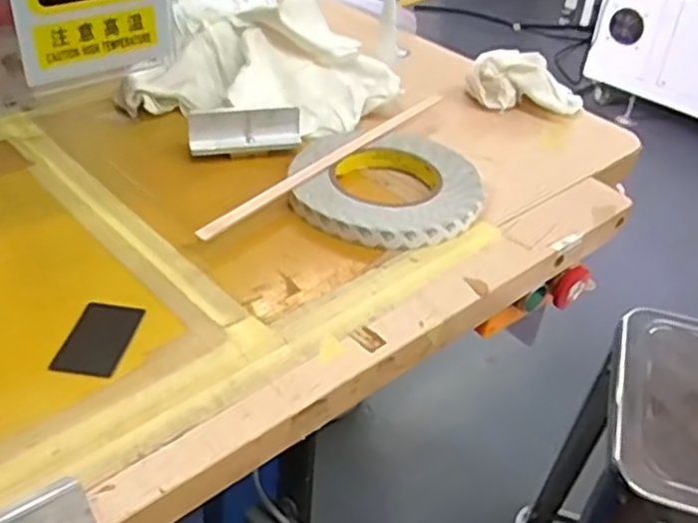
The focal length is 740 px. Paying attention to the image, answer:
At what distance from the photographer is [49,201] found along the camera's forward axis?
51.6 cm

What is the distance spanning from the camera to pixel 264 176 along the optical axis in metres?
0.560

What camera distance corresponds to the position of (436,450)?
150.2cm

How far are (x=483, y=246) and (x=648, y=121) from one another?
2183 millimetres

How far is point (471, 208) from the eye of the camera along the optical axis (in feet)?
1.737

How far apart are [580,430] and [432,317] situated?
79.1 cm

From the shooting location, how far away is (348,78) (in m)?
0.652

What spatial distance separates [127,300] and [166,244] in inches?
2.45

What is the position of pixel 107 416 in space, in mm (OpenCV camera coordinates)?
(-123, 79, 376)

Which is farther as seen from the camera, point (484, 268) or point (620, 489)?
point (620, 489)

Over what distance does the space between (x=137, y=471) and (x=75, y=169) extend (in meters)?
0.283

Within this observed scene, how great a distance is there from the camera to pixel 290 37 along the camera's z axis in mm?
646

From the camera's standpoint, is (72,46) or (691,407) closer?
(72,46)

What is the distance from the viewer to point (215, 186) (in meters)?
0.552

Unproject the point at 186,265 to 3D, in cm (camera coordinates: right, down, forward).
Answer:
(-10.5, 0.3, 47.7)

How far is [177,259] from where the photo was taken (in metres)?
0.481

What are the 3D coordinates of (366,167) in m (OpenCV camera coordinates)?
(0.014, -0.075, 0.585)

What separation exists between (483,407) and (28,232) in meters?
1.256

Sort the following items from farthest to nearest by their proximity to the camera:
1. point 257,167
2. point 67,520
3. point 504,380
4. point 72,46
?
point 504,380, point 257,167, point 72,46, point 67,520

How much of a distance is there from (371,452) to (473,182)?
3.175 ft

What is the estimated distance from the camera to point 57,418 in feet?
1.220

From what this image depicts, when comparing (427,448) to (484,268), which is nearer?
(484,268)

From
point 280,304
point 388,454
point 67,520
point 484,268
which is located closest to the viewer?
point 67,520
